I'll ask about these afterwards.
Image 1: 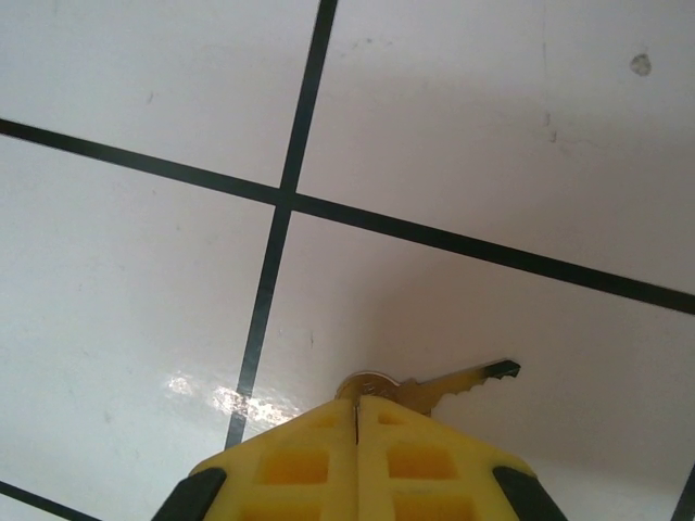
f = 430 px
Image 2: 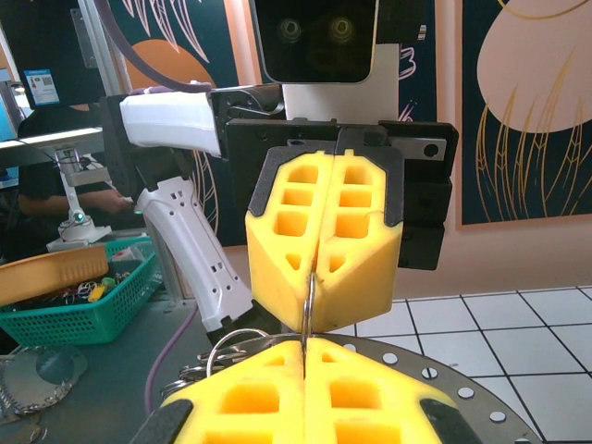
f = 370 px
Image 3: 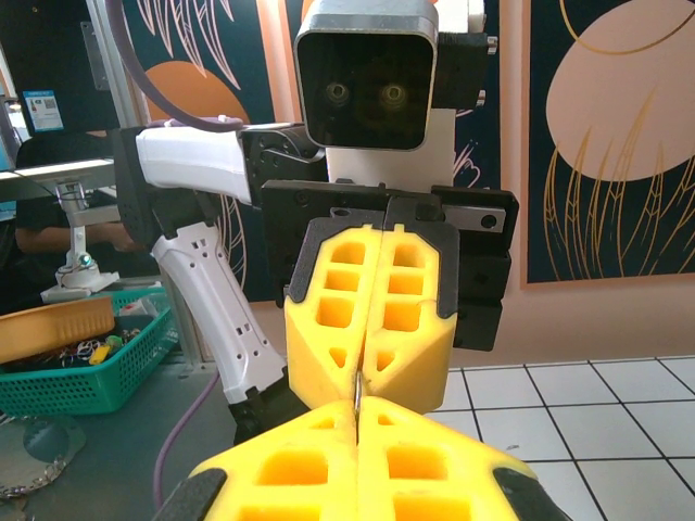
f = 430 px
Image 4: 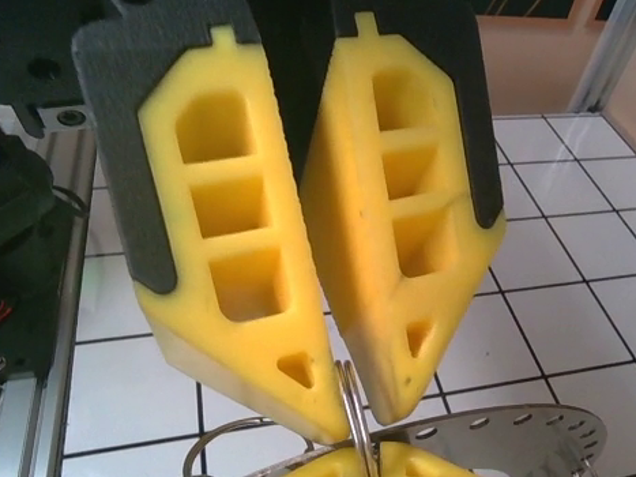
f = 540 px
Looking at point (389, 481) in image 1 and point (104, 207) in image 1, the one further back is point (104, 207) in image 1.
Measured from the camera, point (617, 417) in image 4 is 17 inches away.
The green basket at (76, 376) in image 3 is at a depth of 26 inches.
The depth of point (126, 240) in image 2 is 37 inches.
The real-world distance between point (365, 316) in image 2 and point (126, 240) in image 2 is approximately 37 inches.
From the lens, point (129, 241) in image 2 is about 37 inches away.
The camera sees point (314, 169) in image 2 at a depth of 5 inches.
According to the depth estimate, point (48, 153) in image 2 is 32 inches from the camera.
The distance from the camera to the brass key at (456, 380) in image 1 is 4 inches.
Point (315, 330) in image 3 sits 5 inches from the camera.
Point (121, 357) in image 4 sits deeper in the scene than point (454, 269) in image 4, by 14 inches.
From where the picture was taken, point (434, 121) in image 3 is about 6 inches away.
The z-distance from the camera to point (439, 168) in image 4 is 4 inches.
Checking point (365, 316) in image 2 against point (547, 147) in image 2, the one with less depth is point (365, 316) in image 2.
